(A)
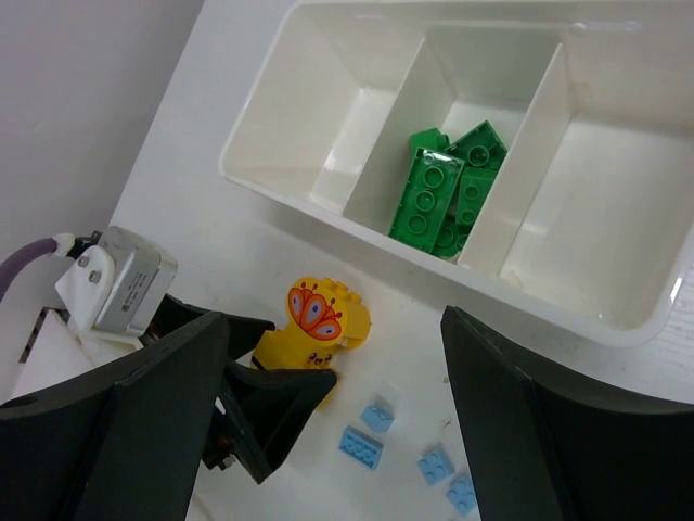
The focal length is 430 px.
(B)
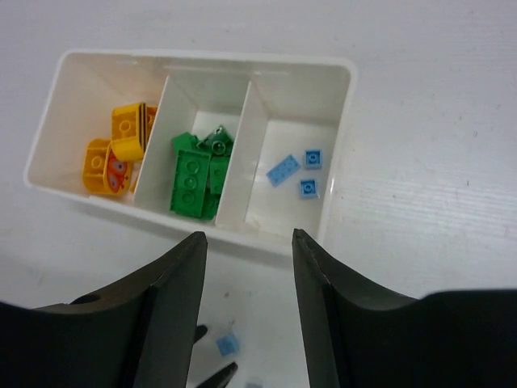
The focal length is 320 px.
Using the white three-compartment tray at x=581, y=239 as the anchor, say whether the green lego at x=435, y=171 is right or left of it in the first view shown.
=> left
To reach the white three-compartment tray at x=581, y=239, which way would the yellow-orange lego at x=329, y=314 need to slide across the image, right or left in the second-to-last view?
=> right
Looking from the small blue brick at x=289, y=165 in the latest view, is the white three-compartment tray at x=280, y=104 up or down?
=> up
